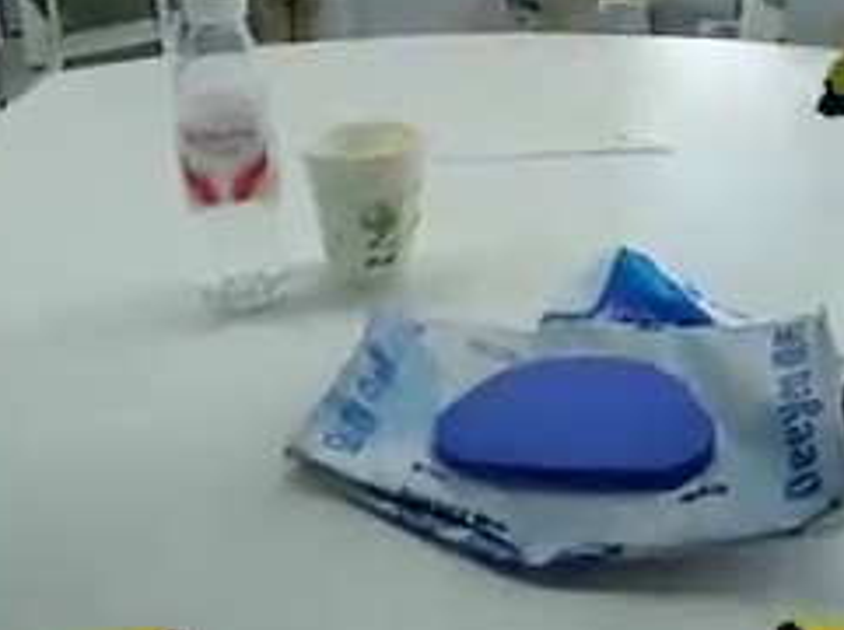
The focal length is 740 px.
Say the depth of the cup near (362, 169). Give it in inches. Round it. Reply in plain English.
The depth of the cup near (362, 169) is 15 in.
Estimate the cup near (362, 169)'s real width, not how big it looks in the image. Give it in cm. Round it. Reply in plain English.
The real width of the cup near (362, 169) is roughly 6 cm.
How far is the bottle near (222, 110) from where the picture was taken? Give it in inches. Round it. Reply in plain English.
The bottle near (222, 110) has a depth from the camera of 13 in.
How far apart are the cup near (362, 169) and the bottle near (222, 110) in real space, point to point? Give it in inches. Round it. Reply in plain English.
The 3D distance between the cup near (362, 169) and the bottle near (222, 110) comes to 3 in.
